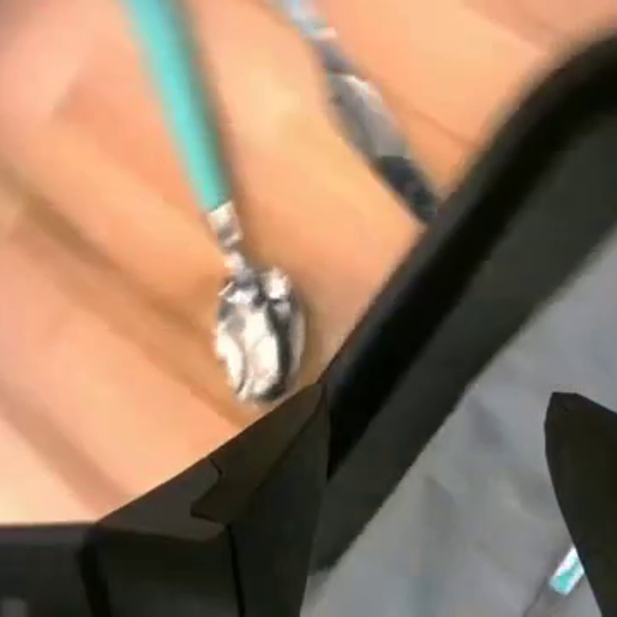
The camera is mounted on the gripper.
Query: Estimate the gripper-frame move that brings the fingertips to the teal-and-white handle at x=185, y=120. Use millimetres.
Result: 112 to the left, 52 up and 198 forward
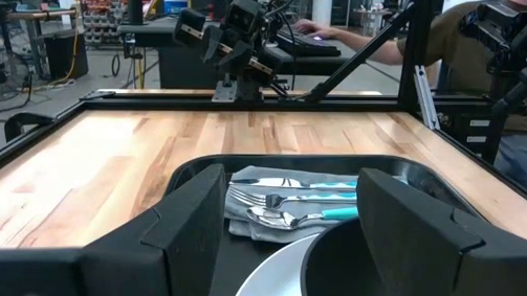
Query: Estimate the gripper-frame move that brings the fingertips to the plate at x=270, y=288. Use millimetres.
Result: 2 to the left, 165 down and 114 forward
